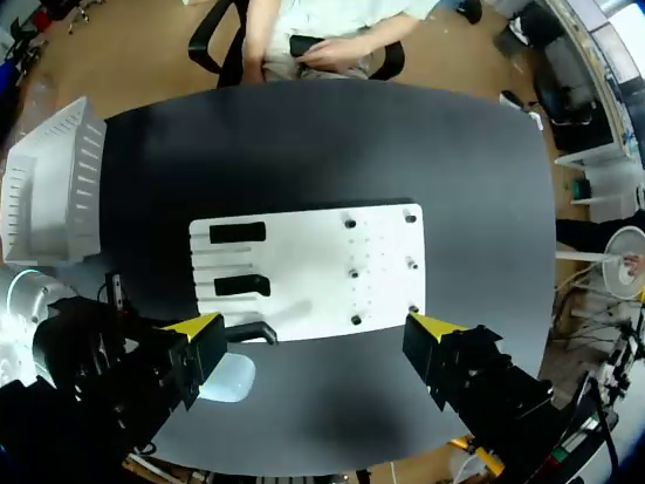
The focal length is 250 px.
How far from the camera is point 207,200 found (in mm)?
288

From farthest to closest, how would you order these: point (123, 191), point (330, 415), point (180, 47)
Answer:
point (180, 47)
point (330, 415)
point (123, 191)

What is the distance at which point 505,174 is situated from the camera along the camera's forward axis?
0.333 metres

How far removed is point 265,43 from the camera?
1.481 feet

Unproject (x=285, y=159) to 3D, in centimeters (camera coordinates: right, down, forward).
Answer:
(-4.7, -10.2, 29.6)

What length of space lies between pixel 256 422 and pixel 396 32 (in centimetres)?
90.1

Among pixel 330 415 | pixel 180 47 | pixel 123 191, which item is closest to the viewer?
pixel 123 191

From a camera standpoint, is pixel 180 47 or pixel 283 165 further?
pixel 180 47

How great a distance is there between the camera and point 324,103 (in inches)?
11.75

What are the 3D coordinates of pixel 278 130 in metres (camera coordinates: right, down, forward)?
(-0.058, -0.143, 0.294)

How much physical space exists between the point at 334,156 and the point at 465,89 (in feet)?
4.599

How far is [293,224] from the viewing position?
29.2 cm

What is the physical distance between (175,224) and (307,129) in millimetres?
214

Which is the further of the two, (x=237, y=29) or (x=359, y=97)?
(x=237, y=29)

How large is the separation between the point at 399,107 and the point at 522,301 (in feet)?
1.349

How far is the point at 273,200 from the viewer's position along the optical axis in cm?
29.7

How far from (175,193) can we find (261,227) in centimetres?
14.1

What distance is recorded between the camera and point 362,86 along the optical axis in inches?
11.91

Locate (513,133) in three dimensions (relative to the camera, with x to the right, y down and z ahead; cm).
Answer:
(36.5, -20.3, 33.5)

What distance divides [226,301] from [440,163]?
34.7 centimetres

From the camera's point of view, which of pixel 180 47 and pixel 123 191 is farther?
pixel 180 47

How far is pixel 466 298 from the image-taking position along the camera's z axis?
0.329 metres

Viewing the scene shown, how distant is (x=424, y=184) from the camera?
1.036 ft
